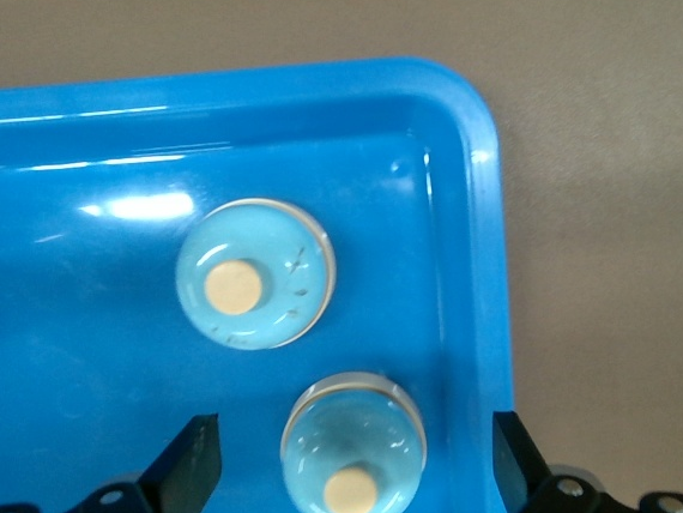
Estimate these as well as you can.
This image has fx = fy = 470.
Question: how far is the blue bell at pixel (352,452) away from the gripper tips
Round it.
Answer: 1 inch

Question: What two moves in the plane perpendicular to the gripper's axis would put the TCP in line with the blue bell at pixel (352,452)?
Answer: 2 mm to the left, then 20 mm down

